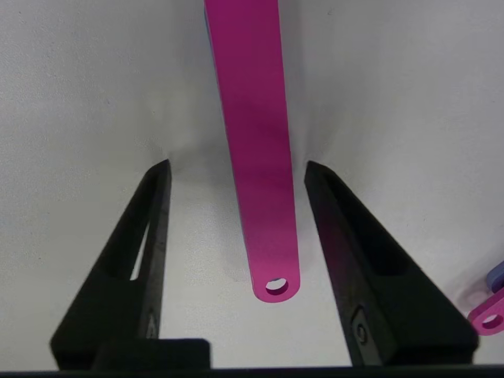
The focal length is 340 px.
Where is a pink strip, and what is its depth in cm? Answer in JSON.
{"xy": [242, 20], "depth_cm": 9.4}
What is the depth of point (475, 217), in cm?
14.4
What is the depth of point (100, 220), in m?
0.137
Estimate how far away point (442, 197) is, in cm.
13.9
